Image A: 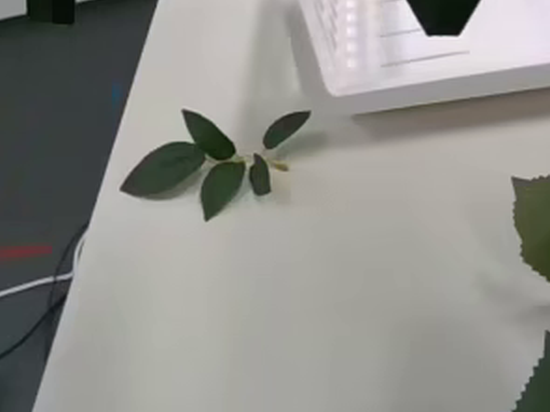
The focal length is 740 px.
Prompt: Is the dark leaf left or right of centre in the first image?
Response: left

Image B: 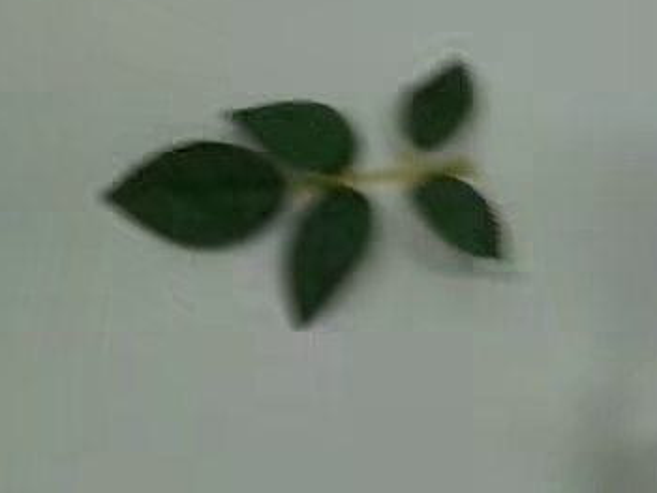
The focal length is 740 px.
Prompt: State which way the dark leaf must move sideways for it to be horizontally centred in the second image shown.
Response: right

